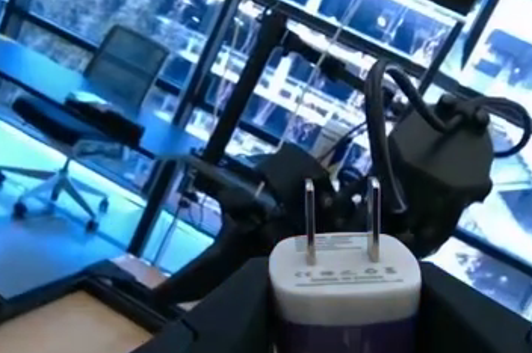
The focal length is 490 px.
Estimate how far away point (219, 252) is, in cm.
34.9
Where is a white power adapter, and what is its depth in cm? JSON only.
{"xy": [343, 275], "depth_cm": 9.3}
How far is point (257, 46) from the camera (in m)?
1.156
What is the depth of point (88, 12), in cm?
367.4
